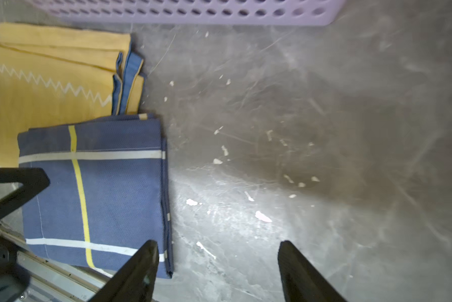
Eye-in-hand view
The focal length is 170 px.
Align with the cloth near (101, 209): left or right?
left

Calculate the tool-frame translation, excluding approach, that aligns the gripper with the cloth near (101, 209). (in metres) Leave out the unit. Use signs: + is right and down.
[-0.136, 0.062]

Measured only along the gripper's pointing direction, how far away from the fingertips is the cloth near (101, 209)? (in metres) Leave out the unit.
0.092

